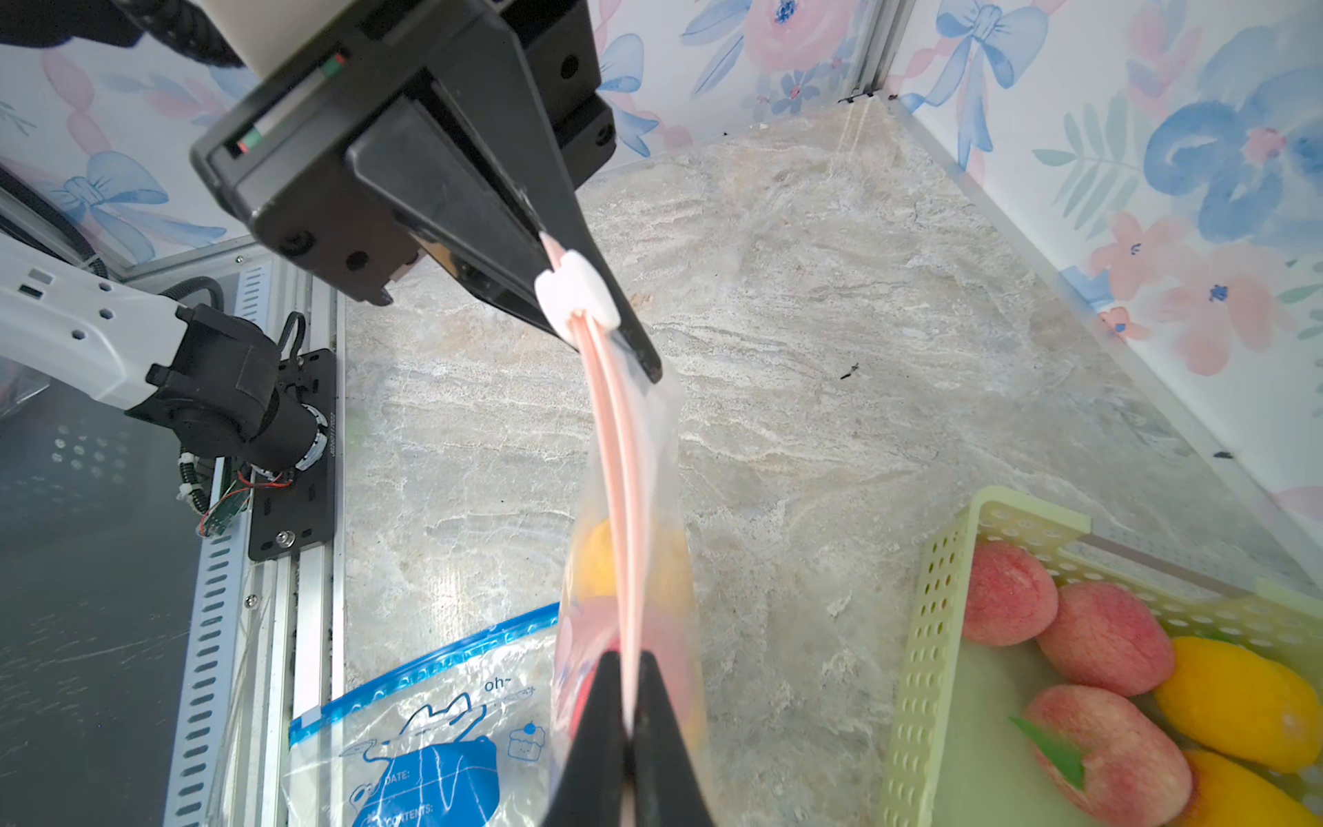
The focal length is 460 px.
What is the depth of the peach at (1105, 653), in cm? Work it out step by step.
Actual size ≈ 5.8 cm
Endpoints: (1091, 685), (1133, 595)
Size in the image = sqrt((1133 - 1091)^2 + (685 - 595)^2) = 99 px
Distance = focal length * actual size / size in the image = 460 * 5.8 / 99 = 26.9 cm
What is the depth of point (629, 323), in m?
0.109
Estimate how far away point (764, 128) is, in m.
0.590
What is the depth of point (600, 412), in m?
0.098
